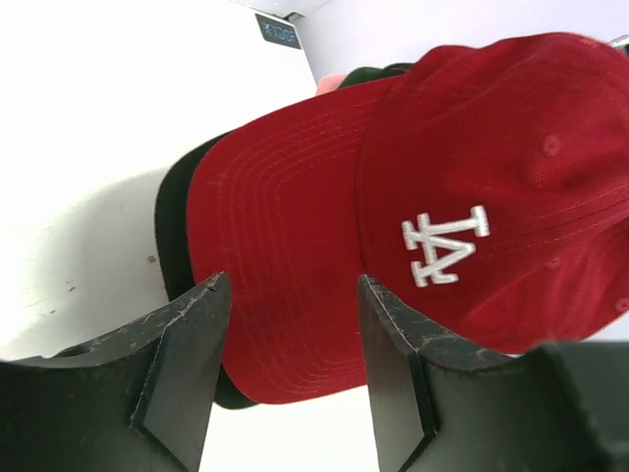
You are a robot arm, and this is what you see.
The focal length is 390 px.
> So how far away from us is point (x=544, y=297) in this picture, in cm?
17.0
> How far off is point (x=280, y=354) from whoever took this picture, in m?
0.187
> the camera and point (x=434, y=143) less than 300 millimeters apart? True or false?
True.
